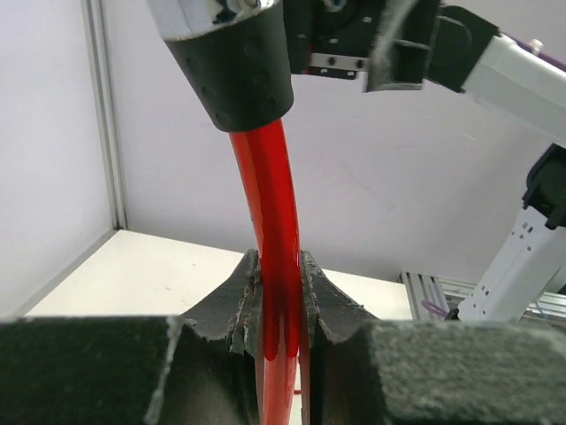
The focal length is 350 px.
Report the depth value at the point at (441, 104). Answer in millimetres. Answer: 648 millimetres
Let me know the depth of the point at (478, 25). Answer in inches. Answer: 11.0 inches
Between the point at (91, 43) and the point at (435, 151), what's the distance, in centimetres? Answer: 71.4 centimetres
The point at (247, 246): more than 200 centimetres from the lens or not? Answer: nope
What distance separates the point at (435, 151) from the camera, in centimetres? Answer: 69.2 centimetres
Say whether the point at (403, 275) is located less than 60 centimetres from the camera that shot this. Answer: nope
